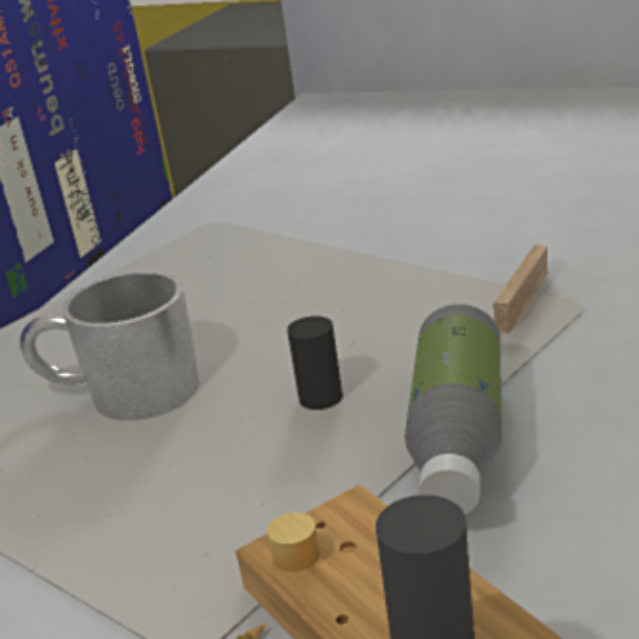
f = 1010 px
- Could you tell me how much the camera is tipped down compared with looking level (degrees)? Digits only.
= 27
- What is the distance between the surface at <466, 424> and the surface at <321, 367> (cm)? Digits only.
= 12.6
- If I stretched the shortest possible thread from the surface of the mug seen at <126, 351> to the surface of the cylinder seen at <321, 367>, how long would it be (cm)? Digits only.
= 6.9
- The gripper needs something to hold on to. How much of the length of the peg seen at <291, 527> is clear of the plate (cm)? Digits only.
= 1.7
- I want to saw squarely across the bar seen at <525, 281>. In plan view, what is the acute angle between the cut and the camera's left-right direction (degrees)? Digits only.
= 31
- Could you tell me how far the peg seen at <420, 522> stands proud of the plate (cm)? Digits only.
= 6.6
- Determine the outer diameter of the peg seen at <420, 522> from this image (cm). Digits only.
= 3.5
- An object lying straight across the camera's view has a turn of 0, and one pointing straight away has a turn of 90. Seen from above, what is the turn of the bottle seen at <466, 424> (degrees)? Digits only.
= 81
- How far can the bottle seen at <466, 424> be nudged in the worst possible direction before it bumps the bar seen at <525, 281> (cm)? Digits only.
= 5.3
